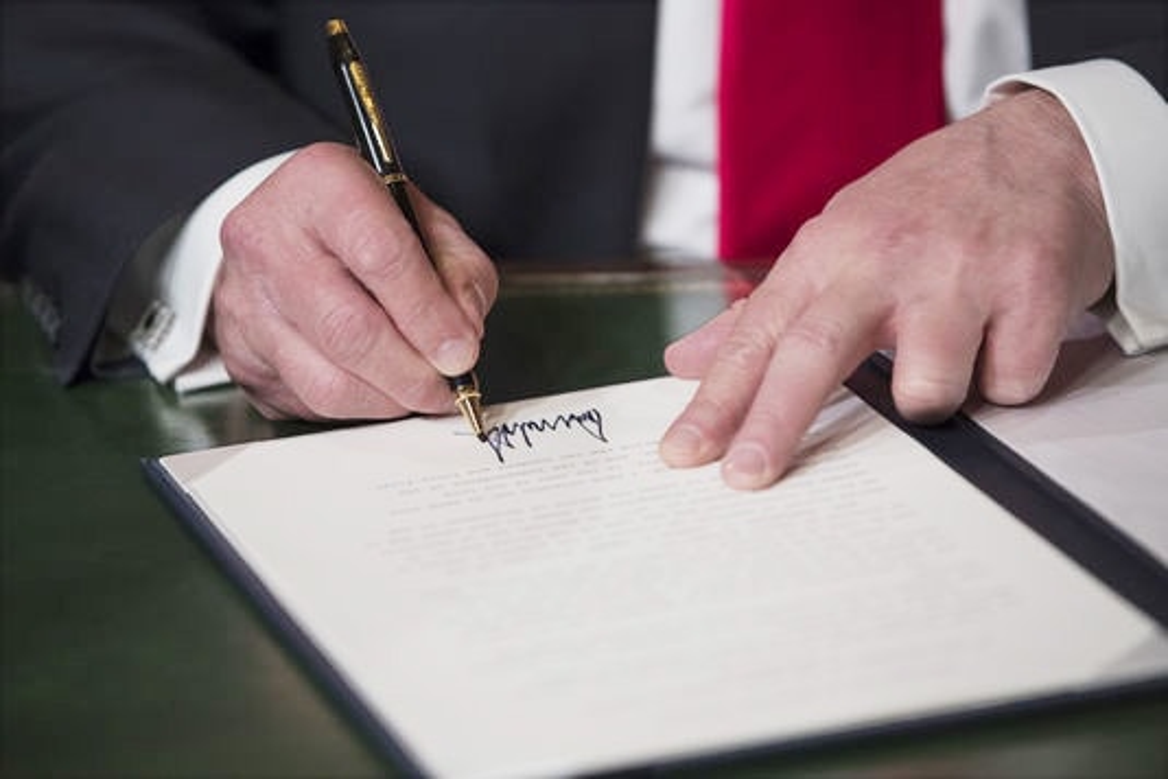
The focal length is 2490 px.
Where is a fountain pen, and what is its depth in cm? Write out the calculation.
Location: (390, 178)
Endpoints: (333, 20), (482, 436)
Apparent span = sqrt((482 - 333)^2 + (436 - 20)^2) = 442 px
Real span: about 13.9 cm
Depth = focal length * real span / apparent span = 2490 * 13.9 / 442 = 78.3 cm
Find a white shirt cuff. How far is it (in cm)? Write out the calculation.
Location: (191, 287)
Endpoints: (156, 379), (257, 163)
Apparent span = sqrt((257 - 156)^2 + (379 - 163)^2) = 238 px
Real span: about 8.1 cm
Depth = focal length * real span / apparent span = 2490 * 8.1 / 238 = 84.7 cm
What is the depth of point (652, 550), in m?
0.658
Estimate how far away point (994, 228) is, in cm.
75.3
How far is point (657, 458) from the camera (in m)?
0.713
